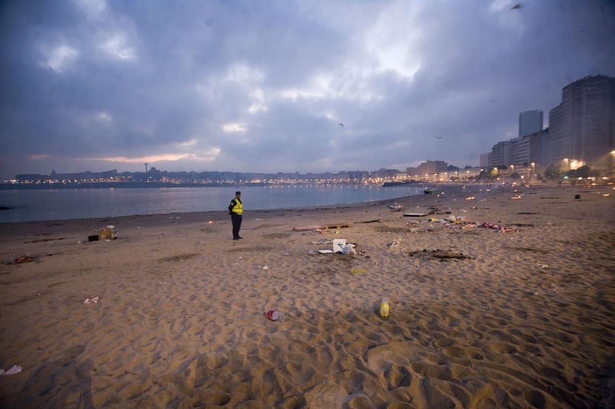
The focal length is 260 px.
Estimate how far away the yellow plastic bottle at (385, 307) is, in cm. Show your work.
Opposite edges: (385, 299), (384, 317)
Real size ≈ 30.9 cm
Size in pixels = √((385 − 384)² + (317 − 299)²) = 18 px
Distance from the camera = focal length × real size / size in pixels = 260 × 30.9 / 18 = 446.3 cm
